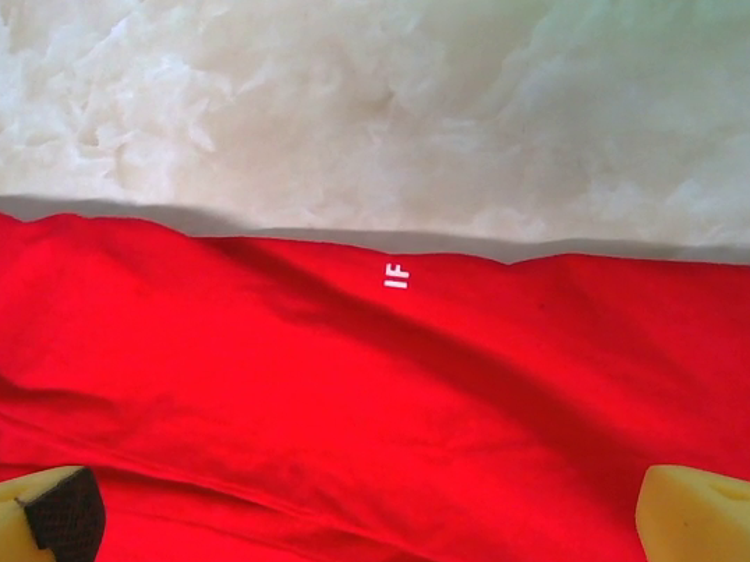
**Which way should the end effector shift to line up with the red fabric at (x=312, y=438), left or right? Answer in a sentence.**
I'd say left.

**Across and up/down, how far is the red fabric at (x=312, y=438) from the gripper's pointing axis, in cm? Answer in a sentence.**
It's 2.1 cm to the left and 7.4 cm down.

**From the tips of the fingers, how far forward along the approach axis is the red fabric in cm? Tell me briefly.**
Looks like 9.9 cm.

